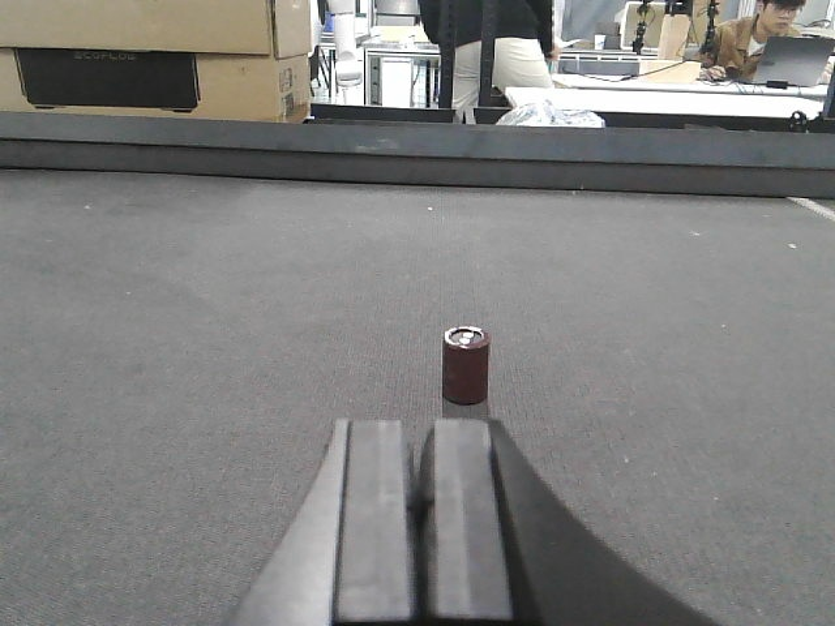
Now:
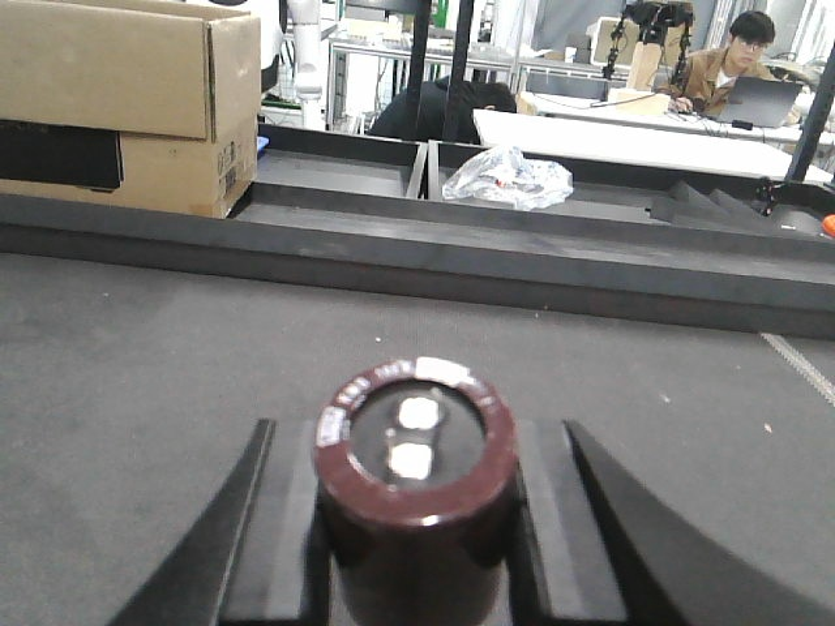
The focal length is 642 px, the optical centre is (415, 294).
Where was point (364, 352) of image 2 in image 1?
[419, 215]
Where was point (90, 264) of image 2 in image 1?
[175, 175]
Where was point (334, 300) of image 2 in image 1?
[389, 189]
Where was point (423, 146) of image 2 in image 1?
[460, 111]
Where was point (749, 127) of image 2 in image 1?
[784, 86]
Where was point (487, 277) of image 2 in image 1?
[526, 160]
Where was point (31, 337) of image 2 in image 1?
[136, 212]
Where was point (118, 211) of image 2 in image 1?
[198, 123]
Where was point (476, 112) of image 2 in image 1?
[509, 89]
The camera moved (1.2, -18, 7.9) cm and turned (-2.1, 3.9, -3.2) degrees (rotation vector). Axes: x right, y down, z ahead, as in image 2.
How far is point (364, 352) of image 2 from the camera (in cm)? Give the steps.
Match in image 1: (419, 215)
Lens distortion: small
With the camera's turn undone = (419, 215) rotated by (2.1, -3.9, 3.2) degrees = (380, 190)
Shift in y = 190 - 352 = -162 px
Pixels from centre = 190 - 294 = -104 px
Depth = (focal length * move down - pixels from centre * move ahead) / shift = (642 * (-18) - (-104) * 7.9) / (-162) = (-11556 - (-821.6)) / (-162) = -10734.4 / (-162) = 66.3 cm
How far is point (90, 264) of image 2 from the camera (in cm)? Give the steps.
Match in image 1: (175, 175)
Lens distortion: small
With the camera's turn undone = (175, 175) rotated by (2.1, -3.9, 3.2) degrees = (130, 132)
Shift in y = 132 - 264 = -132 px
Pixels from centre = 132 - 294 = -162 px
Depth = (focal length * move down - pixels from centre * move ahead) / shift = (642 * (-18) - (-162) * 7.9) / (-132) = (-11556 - (-1279.8)) / (-132) = -10276.2 / (-132) = 77.9 cm
